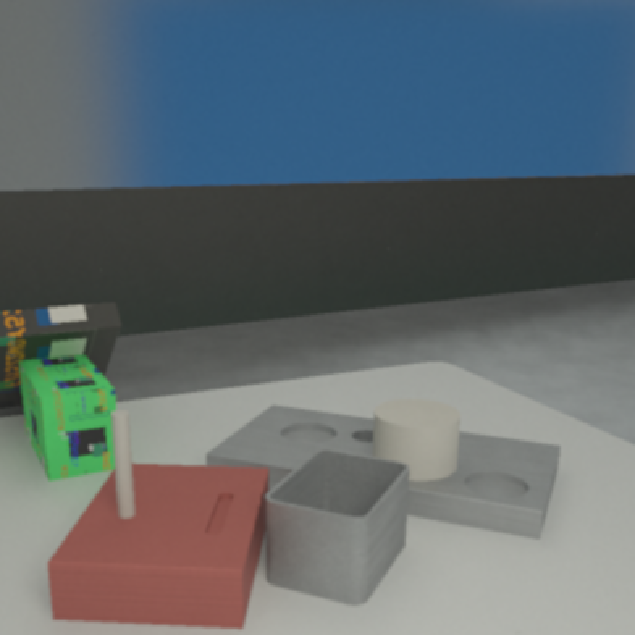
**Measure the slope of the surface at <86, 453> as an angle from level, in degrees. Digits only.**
90

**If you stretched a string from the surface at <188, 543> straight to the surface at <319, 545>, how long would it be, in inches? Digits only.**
2.2

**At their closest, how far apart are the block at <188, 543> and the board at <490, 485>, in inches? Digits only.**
1.1

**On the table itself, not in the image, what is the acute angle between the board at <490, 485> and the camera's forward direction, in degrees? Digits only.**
69

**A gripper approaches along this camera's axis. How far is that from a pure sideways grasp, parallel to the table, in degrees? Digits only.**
13

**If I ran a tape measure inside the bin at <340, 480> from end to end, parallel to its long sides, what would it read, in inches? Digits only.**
2.4

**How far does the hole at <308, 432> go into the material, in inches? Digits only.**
0.2

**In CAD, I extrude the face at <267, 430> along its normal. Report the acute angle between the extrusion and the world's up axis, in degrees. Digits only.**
0

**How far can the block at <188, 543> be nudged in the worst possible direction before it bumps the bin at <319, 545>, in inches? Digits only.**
0.2

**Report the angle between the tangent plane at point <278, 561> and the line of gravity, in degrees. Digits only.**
0

